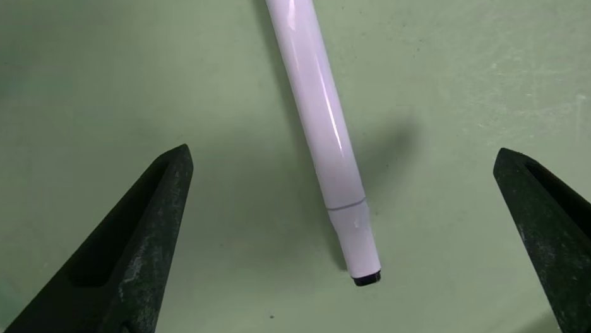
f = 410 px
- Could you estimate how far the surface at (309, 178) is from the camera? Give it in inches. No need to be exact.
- about 7 in
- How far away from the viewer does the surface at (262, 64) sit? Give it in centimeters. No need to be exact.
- about 16 cm
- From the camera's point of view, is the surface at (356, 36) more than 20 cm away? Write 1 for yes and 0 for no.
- 0
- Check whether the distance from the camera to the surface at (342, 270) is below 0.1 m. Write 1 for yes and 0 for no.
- 0
